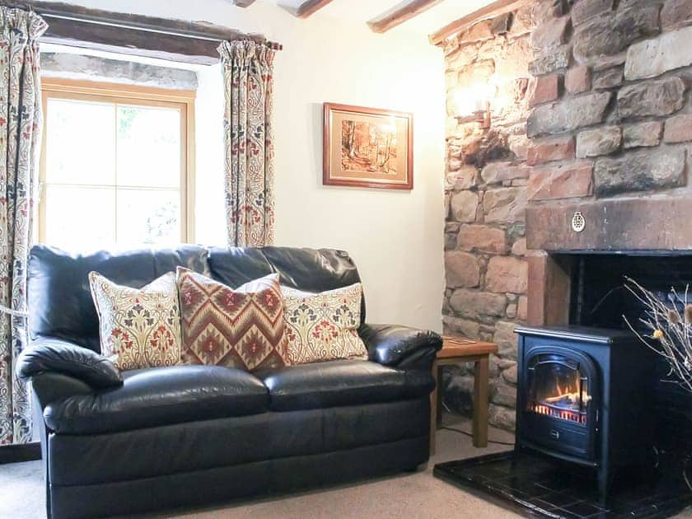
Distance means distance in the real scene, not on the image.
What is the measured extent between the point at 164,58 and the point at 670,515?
10.8ft

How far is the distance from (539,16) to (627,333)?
66.0 inches

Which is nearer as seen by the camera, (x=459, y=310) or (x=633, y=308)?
(x=633, y=308)

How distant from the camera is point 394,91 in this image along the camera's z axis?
14.4 feet

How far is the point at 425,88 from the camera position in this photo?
448 centimetres

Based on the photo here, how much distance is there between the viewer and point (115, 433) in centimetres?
245

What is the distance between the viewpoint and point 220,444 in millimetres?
2623

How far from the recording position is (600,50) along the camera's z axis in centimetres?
312

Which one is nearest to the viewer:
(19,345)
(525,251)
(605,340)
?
(605,340)

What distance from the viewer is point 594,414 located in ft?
9.08

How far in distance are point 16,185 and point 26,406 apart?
3.50ft

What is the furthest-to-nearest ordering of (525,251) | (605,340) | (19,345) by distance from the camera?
(525,251)
(19,345)
(605,340)

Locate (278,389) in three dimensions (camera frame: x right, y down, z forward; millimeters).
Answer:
(-271, 524, 2742)

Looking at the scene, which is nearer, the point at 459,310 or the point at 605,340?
the point at 605,340

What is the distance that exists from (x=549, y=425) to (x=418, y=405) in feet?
1.90

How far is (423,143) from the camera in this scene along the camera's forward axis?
4.49 metres

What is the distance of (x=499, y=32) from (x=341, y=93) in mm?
1004

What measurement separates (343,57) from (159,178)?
135 cm

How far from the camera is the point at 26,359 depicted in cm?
241

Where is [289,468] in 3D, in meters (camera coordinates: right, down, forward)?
(-0.23, 0.85, 2.78)

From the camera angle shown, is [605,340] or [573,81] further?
[573,81]

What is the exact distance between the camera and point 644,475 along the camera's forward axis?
9.59 feet

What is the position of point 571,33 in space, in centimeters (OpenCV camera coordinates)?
(109, -109, 329)
